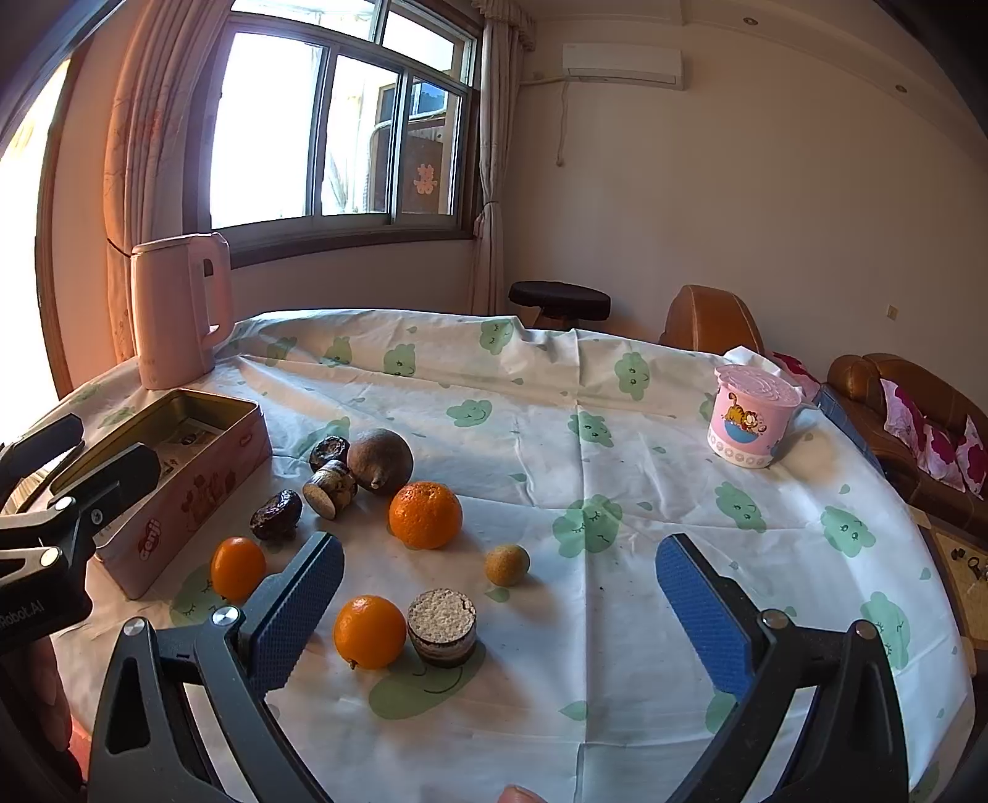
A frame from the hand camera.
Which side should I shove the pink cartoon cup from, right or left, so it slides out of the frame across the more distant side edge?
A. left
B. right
B.
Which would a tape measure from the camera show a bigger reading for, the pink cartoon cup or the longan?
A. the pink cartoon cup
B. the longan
A.
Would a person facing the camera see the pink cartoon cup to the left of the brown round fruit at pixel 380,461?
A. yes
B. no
A.
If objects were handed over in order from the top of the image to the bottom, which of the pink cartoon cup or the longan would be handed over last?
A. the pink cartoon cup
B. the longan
B.
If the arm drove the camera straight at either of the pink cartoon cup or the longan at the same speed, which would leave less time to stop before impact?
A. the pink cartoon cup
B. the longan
B.
